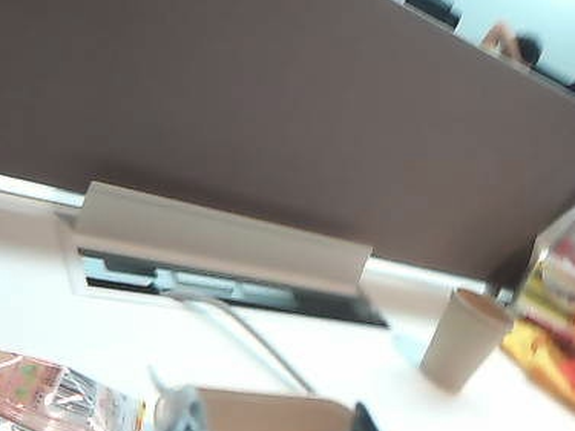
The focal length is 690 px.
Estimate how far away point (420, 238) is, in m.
0.97
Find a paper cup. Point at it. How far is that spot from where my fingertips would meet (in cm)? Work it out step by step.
Where the fingertips would meet: at (274, 428), depth ≈ 9.5 cm
Paper cup: at (474, 322), depth ≈ 73.3 cm
Ahead = object depth − fingertip depth = 73.3 − 9.5 = 63.8 cm
Right of the fingertips ≈ 14.8 cm
Down from the fingertips ≈ 14.5 cm
Total distance = √(ahead² + right² + down²) = √(63.8² + 14.8² + 14.5²) = 67.1 cm
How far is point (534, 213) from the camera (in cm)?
104.7
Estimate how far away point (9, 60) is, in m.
0.62
